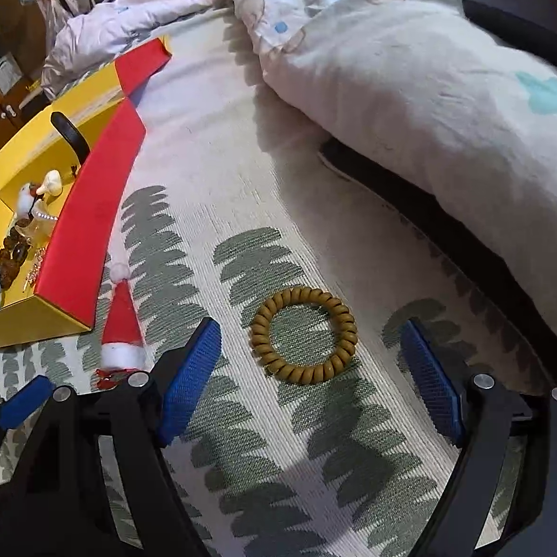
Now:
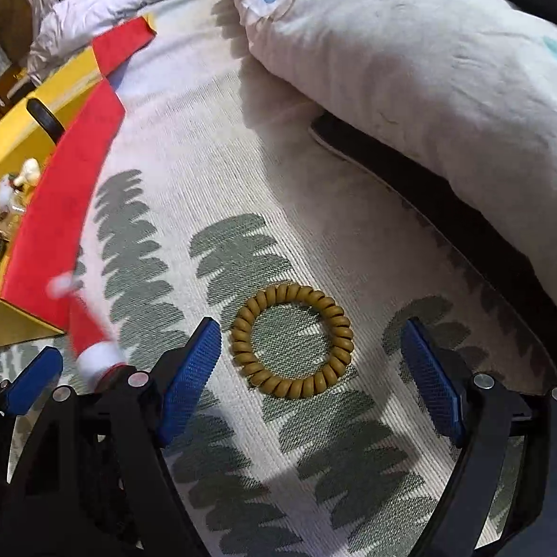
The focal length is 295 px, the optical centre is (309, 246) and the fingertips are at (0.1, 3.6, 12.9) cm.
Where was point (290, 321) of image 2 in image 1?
[303, 318]
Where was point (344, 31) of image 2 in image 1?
[350, 67]
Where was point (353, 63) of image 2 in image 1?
[357, 97]
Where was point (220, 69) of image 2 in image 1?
[235, 94]
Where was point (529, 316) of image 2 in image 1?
[515, 317]
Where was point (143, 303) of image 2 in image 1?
[170, 303]
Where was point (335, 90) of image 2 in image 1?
[341, 119]
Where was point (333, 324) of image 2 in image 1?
[340, 320]
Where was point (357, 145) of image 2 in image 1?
[360, 168]
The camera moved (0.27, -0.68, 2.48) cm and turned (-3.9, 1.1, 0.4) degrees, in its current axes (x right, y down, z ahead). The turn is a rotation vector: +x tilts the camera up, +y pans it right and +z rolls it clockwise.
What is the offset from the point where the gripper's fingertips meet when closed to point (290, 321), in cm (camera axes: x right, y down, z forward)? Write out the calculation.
Match in image 1: (303, 318)
Lens distortion: small
Corrected for the turn = (303, 318) rotated by (3.9, -1.1, -0.4) degrees = (298, 297)
Shift in y = 297 - 321 = -24 px
Pixels from centre = 297 - 246 = 51 px
Depth = (focal length · move down - pixels from centre · move ahead) / shift = (295 · (-0.68) - 51 · 2.48) / (-24) = (-200.6 - 126.48) / (-24) = -327.08 / (-24) = 13.6 cm
Right of the camera = (x - centre x) · depth / focal length = (290 - 309) · 13.6 / 295 = -0.9 cm
Down from the camera = (y - centre y) · depth / focal length = (321 - 246) · 13.6 / 295 = 3.5 cm
Offset = (right, down, depth) - fingertips = (-0.9, 3.5, 13.6) - (0.1, 3.6, 12.9) = (-1.0, -0.1, 0.7) cm
Would the fingertips close on that exact spot? maybe
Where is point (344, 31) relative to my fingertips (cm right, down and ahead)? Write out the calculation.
Match in image 1: (350, 67)
Lens distortion: too large to triangulate
Depth by eye ≈ 12.2 cm
Right of the camera ≈ 1.8 cm
Down from the camera ≈ -11.1 cm
Offset = (right, down, depth) - fingertips = (1.8, -11.1, 12.2) - (0.1, 3.6, 12.9) = (1.7, -14.7, -0.7) cm
Would the fingertips close on that exact spot? no
